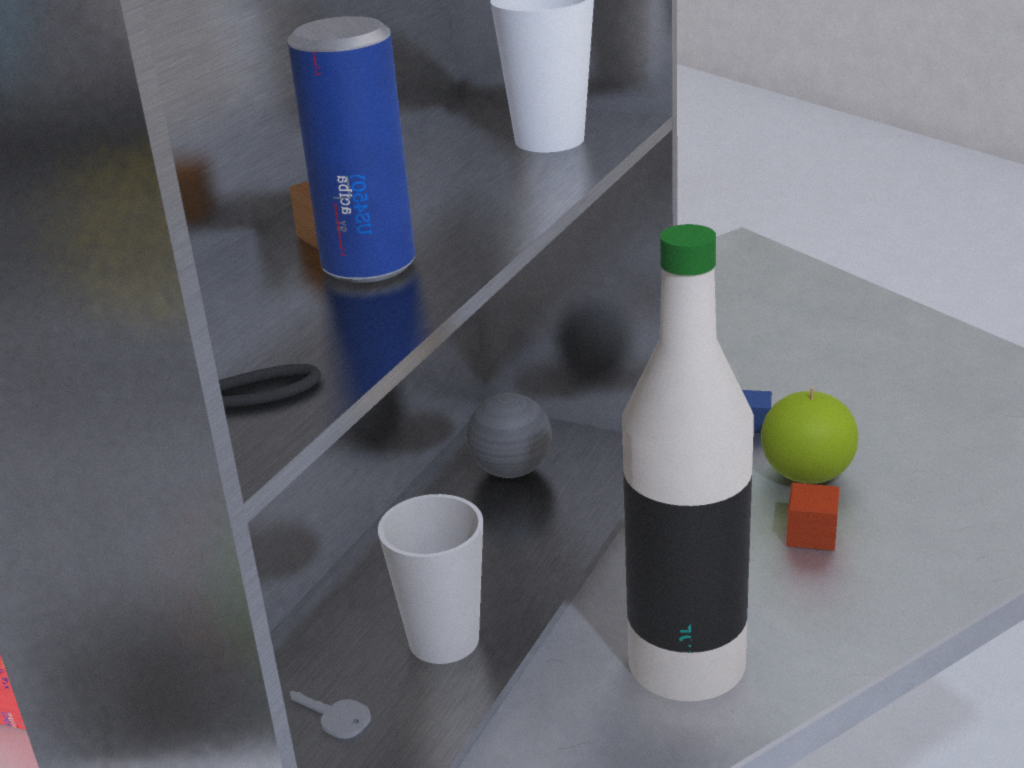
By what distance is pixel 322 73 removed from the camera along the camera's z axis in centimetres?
65.5

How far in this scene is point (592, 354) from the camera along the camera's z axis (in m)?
1.055

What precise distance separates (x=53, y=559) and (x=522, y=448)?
1.475ft

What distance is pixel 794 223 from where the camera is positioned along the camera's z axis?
378.3cm

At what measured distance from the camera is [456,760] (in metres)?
0.779

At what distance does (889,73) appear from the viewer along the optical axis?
4370mm

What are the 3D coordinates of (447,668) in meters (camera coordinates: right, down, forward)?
(-0.042, 0.184, 0.845)

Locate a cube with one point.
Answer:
(812, 516)

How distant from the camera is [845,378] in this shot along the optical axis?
3.775 ft

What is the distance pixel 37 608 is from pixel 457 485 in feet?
1.444

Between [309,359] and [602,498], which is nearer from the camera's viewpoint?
[309,359]

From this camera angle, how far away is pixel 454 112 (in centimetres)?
96.4

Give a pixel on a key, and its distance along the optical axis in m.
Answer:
(338,715), 0.810 m

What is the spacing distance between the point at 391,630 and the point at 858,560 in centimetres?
33.4

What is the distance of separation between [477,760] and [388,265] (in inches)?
12.02

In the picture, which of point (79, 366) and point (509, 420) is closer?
point (79, 366)

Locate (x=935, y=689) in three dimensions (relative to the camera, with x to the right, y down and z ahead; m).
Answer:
(0.690, 0.498, 2.126)

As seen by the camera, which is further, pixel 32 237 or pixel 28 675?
pixel 28 675

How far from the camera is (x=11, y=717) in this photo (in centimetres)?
83.3
